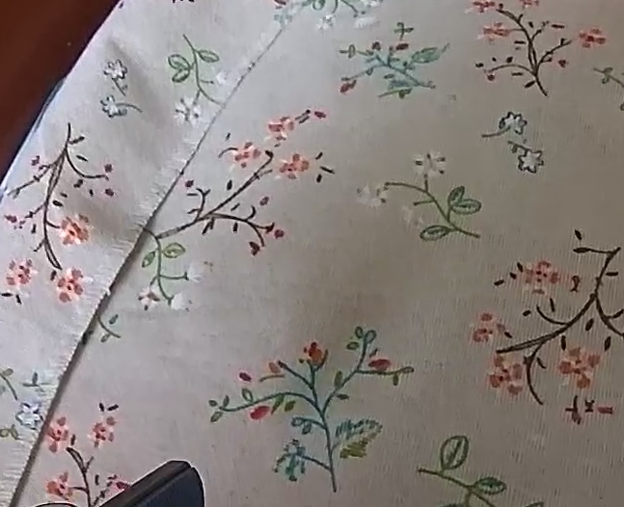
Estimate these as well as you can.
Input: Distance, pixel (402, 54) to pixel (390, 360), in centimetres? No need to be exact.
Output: 12 centimetres
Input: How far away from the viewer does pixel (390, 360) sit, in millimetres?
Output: 201 millimetres
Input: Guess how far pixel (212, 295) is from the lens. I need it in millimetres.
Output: 228 millimetres
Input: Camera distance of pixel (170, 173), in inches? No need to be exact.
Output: 10 inches
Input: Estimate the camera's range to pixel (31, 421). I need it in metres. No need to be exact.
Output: 0.22 metres
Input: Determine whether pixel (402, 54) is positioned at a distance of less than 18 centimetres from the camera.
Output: nope
